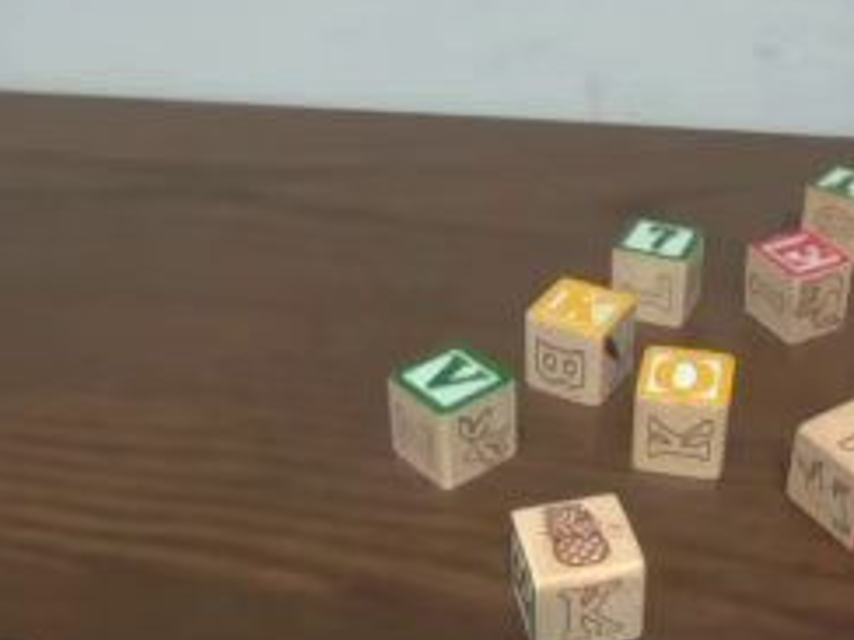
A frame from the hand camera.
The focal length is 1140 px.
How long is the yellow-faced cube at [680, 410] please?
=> 41 millimeters
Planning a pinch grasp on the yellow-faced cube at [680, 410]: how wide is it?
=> 29 millimeters
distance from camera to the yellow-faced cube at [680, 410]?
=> 359 millimeters
